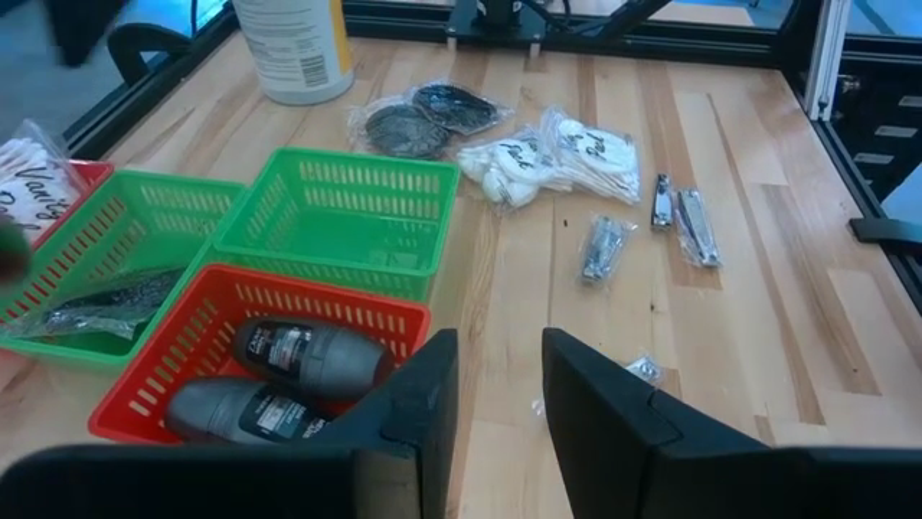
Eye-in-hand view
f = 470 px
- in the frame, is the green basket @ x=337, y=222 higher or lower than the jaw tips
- higher
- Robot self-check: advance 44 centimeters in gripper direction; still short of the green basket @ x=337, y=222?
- no
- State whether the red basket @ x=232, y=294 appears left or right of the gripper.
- left
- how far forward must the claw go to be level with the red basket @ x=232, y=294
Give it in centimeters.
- ~18.4 centimeters
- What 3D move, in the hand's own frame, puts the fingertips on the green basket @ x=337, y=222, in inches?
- 4.7 inches to the left / 1.9 inches down / 11.5 inches forward
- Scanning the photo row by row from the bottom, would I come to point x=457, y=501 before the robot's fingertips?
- yes
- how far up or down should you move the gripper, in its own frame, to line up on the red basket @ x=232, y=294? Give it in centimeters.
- 6.8 centimeters down
